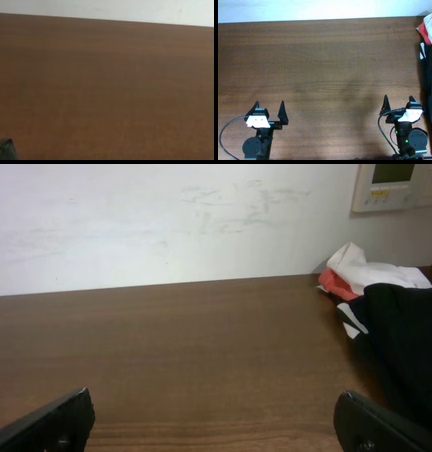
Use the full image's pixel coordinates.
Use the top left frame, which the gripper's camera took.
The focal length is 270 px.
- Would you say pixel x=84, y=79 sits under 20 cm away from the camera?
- no
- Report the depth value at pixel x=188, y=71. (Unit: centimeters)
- 45.2 cm
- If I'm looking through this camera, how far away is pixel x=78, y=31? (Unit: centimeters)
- 56.7 cm
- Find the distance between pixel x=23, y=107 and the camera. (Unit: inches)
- 14.8 in
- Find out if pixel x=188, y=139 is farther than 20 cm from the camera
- yes
